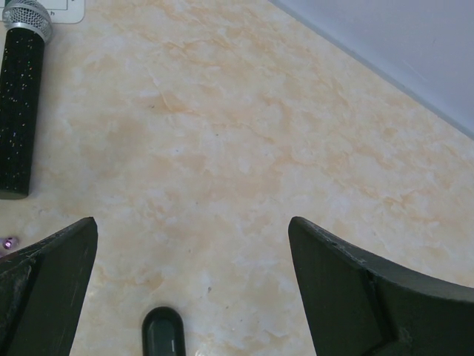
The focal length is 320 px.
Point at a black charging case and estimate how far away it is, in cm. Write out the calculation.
Location: (163, 332)
Edge pixels: (142, 332), (183, 330)
Size in the image = √((183 − 142)² + (332 − 330)²) = 41 px
Physical size ≈ 3.8 cm
Distance from the camera = focal length × physical size ÷ size in the image = 320 × 3.8 ÷ 41 = 29.7 cm
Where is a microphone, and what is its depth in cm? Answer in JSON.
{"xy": [17, 111], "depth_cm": 32.4}
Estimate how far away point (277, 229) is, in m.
0.37
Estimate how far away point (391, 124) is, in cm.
45.3
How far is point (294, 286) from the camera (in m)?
0.35
